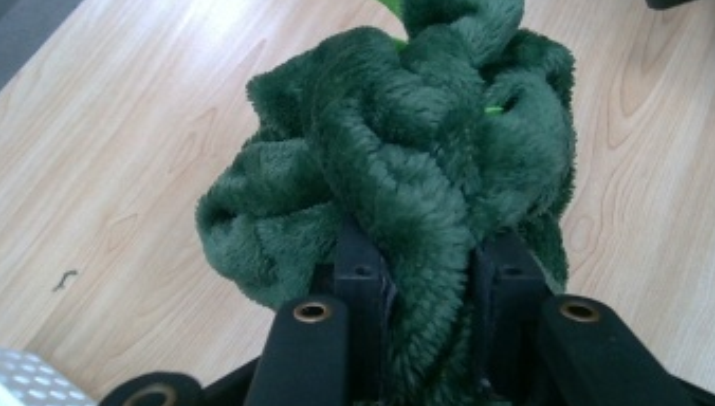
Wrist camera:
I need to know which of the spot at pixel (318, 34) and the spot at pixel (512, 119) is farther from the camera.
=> the spot at pixel (318, 34)
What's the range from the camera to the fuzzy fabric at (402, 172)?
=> 8.1 cm
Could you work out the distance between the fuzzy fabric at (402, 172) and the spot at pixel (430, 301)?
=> 2.3 cm
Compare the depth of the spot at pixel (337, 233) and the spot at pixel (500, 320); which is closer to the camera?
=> the spot at pixel (500, 320)
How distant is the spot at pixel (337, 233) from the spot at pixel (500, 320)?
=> 3.8 cm
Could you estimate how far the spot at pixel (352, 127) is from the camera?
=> 8.3 cm
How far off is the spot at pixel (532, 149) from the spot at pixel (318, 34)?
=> 32.2 cm
